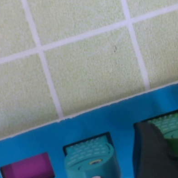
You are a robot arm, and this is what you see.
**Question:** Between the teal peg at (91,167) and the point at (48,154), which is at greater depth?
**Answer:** The point at (48,154), I'd say.

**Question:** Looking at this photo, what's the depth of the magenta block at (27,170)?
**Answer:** Roughly 139 mm.

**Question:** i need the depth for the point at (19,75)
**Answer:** Close to 139 mm.

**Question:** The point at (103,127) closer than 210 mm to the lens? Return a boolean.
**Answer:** true

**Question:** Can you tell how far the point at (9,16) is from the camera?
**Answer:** That's 137 mm.

